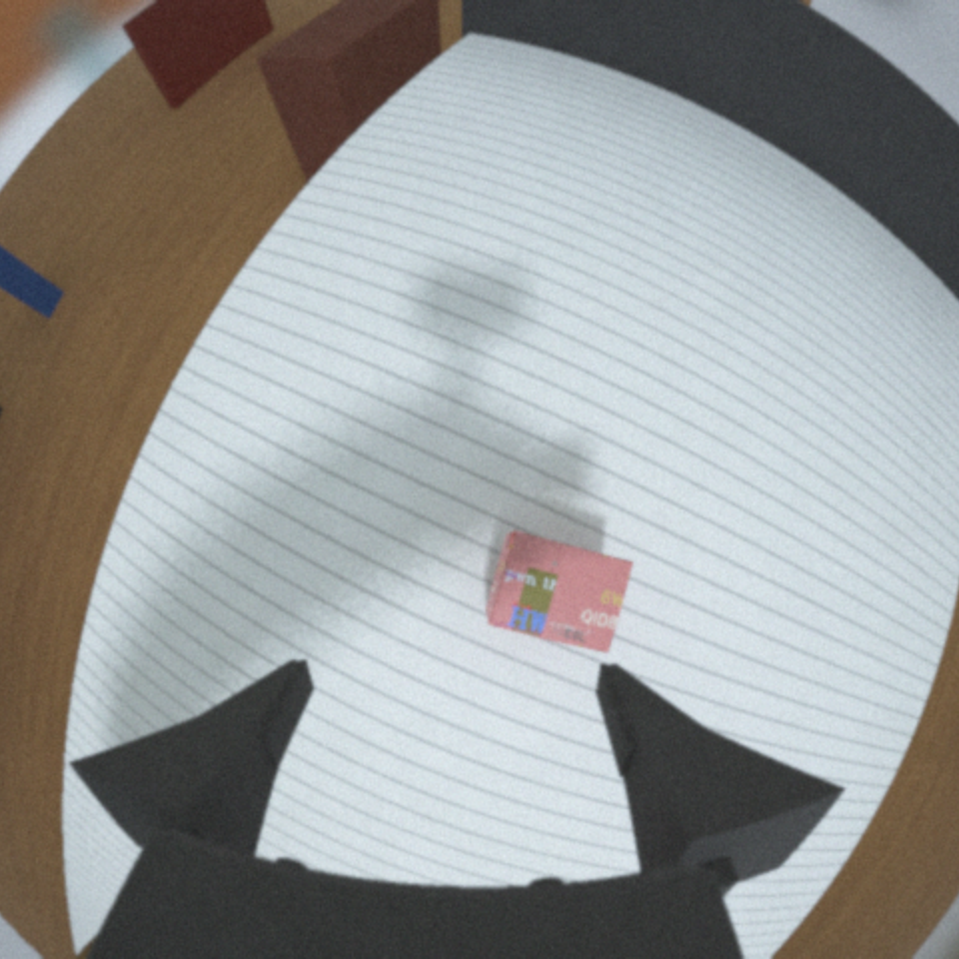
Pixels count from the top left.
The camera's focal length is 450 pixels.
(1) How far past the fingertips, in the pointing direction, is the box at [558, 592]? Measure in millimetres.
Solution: ~103 millimetres.
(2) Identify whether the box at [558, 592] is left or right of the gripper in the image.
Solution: Right.
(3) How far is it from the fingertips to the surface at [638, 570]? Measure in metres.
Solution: ~0.203 metres.
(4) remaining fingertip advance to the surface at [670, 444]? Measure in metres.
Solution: ~0.198 metres.
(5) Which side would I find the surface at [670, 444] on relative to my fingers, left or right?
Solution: Right.
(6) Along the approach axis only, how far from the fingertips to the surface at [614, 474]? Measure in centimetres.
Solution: ~18.8 centimetres.
